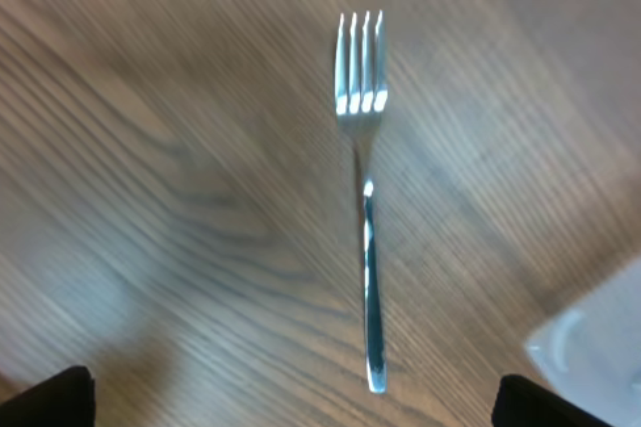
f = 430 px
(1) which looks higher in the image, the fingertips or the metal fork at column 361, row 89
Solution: the metal fork at column 361, row 89
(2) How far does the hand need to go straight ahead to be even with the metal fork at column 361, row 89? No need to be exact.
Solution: 15 cm
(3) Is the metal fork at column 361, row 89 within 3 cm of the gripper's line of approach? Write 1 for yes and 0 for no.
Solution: 0
